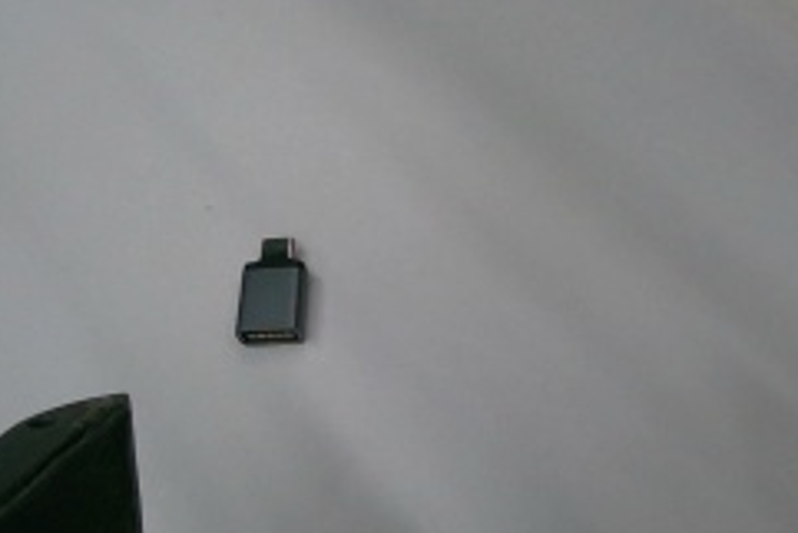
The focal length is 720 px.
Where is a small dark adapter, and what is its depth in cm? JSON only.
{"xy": [273, 276], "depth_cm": 16.2}
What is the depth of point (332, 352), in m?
0.161
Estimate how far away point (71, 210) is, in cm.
18.5
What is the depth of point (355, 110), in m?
0.192
